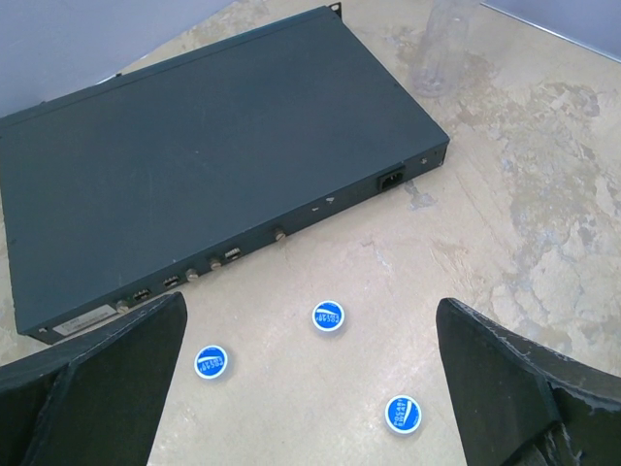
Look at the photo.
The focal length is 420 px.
Input: If a person has spotted the blue cap at 212,356, is looking rightward in the picture the right advice for finding the blue-and-white cap at 329,313?
Output: Yes
Input: If the frame were rotated by one half-turn, where would the blue cap at 212,356 sit relative to the blue-and-white cap at 329,313, right or left?
Output: Right
